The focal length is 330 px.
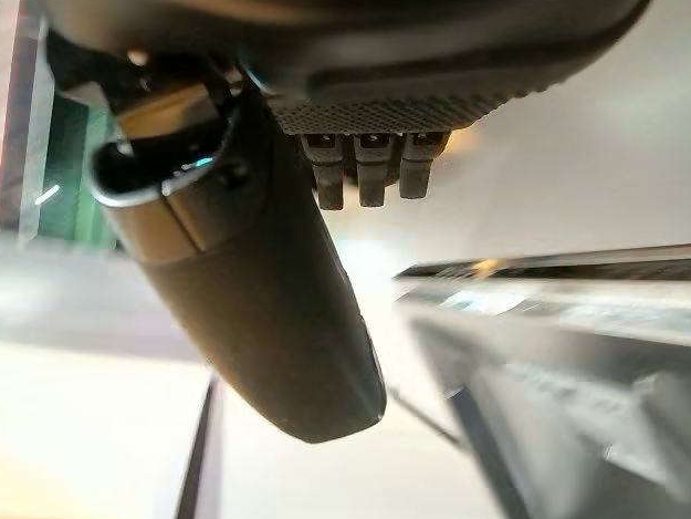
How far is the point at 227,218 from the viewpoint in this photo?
5.7 centimetres

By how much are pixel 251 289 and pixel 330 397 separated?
39mm

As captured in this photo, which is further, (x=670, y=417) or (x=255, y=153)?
(x=670, y=417)

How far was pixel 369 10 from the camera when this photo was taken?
0.150 feet

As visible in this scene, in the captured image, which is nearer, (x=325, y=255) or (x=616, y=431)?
(x=325, y=255)

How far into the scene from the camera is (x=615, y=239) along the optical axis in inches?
8.34

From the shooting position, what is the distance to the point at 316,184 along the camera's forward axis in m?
0.146

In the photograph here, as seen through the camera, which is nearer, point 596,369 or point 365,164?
point 365,164

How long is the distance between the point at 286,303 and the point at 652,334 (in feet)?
0.672

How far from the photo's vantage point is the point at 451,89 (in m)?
0.054

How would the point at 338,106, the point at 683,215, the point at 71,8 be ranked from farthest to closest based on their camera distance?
the point at 683,215 > the point at 338,106 > the point at 71,8

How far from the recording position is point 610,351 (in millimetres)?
206

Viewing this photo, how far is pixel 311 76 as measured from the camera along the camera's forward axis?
2.17 inches

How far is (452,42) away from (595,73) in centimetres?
20.5

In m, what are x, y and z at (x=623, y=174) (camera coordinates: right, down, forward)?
(0.161, -0.049, 0.195)

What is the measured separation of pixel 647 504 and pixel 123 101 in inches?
13.83

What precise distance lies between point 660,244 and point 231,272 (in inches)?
9.28

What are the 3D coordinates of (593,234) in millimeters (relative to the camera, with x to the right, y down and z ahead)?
(165, -17, 224)

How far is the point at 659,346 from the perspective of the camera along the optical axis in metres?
0.181

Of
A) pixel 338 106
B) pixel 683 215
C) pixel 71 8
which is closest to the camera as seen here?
pixel 71 8

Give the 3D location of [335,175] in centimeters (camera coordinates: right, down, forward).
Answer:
(-0.4, -3.6, 14.3)

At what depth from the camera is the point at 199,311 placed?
65mm
